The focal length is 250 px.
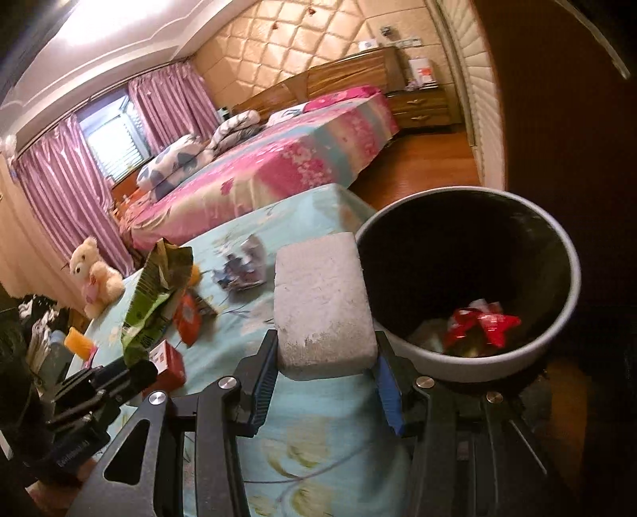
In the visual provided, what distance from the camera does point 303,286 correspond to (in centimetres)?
12.0

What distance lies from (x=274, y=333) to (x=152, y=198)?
197.5 cm

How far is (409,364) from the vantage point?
86mm

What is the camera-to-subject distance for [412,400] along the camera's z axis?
0.230ft

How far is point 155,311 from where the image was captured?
0.462 ft

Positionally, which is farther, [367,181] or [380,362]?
[367,181]

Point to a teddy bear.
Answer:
(96, 275)

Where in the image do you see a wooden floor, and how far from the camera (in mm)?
(430, 167), 1256 mm

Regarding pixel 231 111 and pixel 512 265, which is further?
pixel 231 111

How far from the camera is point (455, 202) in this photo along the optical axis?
0.690ft

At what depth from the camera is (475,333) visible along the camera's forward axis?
200mm

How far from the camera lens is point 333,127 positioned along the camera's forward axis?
101.9 cm

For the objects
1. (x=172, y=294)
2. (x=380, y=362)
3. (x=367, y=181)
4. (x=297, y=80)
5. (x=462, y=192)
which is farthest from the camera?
(x=297, y=80)

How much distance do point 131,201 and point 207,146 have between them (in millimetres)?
1008

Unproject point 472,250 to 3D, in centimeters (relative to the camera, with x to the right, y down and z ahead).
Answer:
(15.9, -2.7, 22.7)

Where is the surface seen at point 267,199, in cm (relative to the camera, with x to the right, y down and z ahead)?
(-17.2, -23.6, 72.4)

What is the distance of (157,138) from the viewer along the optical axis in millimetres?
1963

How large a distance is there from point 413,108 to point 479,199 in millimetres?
1990

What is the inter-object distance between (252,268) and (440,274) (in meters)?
0.205

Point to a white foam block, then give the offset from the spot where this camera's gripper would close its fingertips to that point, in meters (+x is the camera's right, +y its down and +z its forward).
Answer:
[323, 306], offset (-0.001, -0.023, -0.018)

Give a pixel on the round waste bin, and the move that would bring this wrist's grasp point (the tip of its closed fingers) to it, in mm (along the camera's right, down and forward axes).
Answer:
(464, 265), offset (154, -48, 109)
